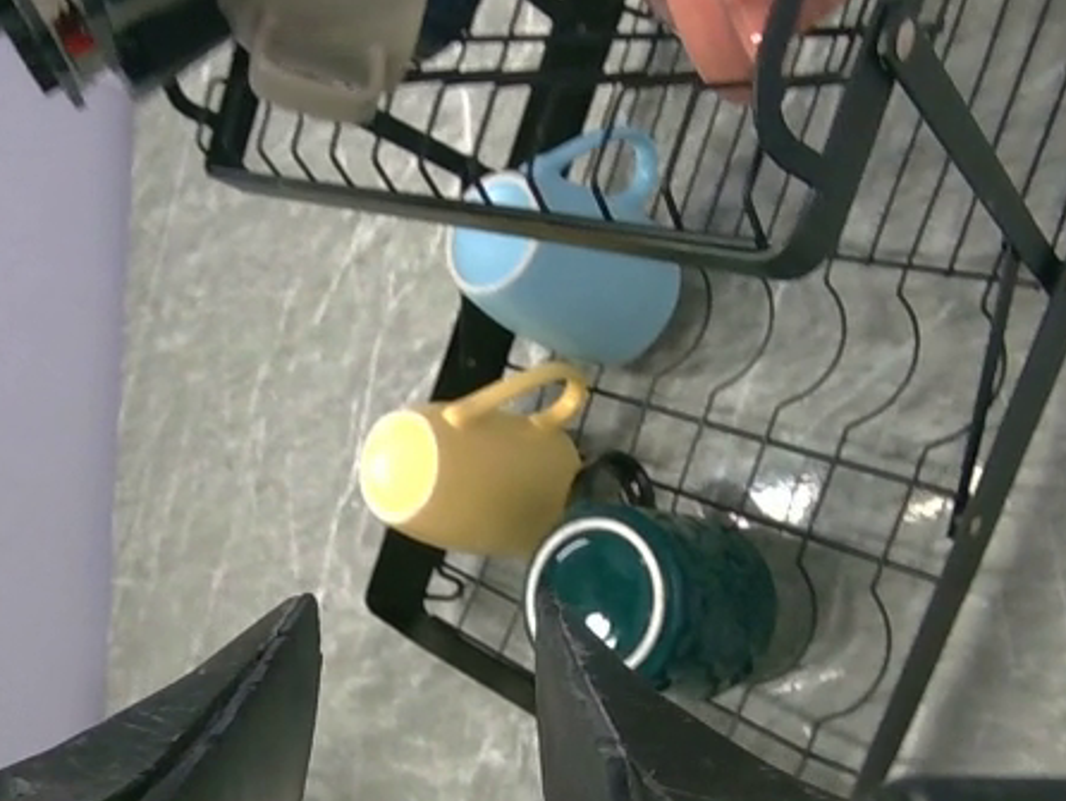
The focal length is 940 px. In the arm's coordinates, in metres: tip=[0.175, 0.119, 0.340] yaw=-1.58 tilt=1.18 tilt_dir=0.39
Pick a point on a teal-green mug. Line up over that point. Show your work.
Teal-green mug: pixel (672, 589)
Spot straight below the gripper: (998, 633)
Error right in the picture ≈ -0.090 m
Error up in the picture ≈ 0.018 m
Picture right, in the arm's axes = (cos(yaw), sin(yaw)) = (cos(-1.58), sin(-1.58)) = (-0.009, -1.000)
Picture up, in the arm's axes = (-sin(yaw), cos(yaw)) = (1.000, -0.009)
Move = error right × picture right + error up × picture up = -0.090 × (-0.009, -1.000) + 0.018 × (1.000, -0.009) = (0.019, 0.090) m
Target = tip + move = (0.175, 0.119) + (0.019, 0.090) = (0.194, 0.209) m
Distance to move = √(0.019² + 0.090²) = 0.092 m
Lined up to begin with (within 0.02 m)? 0.092 ≥ 0.02, so no
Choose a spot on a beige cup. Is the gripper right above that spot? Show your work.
Beige cup: pixel (467, 474)
Spot straight below the gripper: (998, 633)
Error right in the picture ≈ -0.198 m
Error up in the picture ≈ 0.077 m
Picture right, in the arm's axes = (cos(yaw), sin(yaw)) = (cos(-1.58), sin(-1.58)) = (-0.009, -1.000)
Picture up, in the arm's axes = (-sin(yaw), cos(yaw)) = (1.000, -0.009)
Move = error right × picture right + error up × picture up = -0.198 × (-0.009, -1.000) + 0.077 × (1.000, -0.009) = (0.079, 0.197) m
Target = tip + move = (0.175, 0.119) + (0.079, 0.197) = (0.254, 0.316) m
Distance to move = √(0.079² + 0.197²) = 0.212 m
Lined up (within 0.02 m)? 0.212 ≥ 0.02, so no
